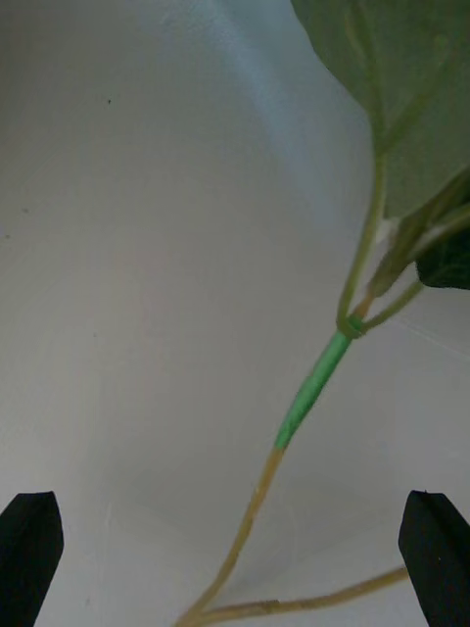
(1) Distance of the spot at (138, 457) from the lens? A rough figure will do. Tell me briefly.
Solution: I'd say 12 centimeters.
(2) Distance of the spot at (215, 275) from the lens? A rough figure will do. Tell me briefly.
Solution: I'd say 11 centimeters.
(3) Distance of the spot at (80, 487) from the lens? A rough figure will do. Tell me briefly.
Solution: I'd say 12 centimeters.
(4) Distance of the spot at (141, 194) from the lens? A rough figure will do. Tell me briefly.
Solution: I'd say 10 centimeters.
(5) Distance of the spot at (358, 455) from the lens? A rough figure will do. Tell me briefly.
Solution: I'd say 12 centimeters.
